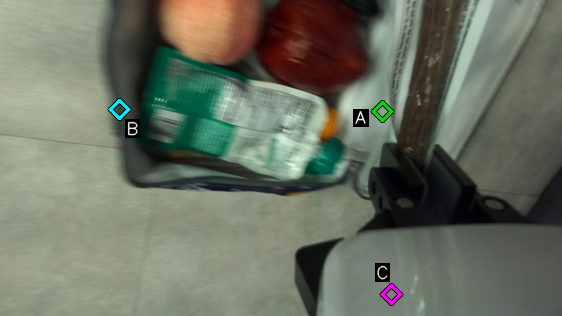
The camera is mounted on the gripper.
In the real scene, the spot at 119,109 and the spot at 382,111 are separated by 21.5 cm, point to point.
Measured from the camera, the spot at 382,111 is 28.8 cm away.
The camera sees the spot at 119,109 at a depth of 18.2 cm.
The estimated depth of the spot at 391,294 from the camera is 6.8 cm.
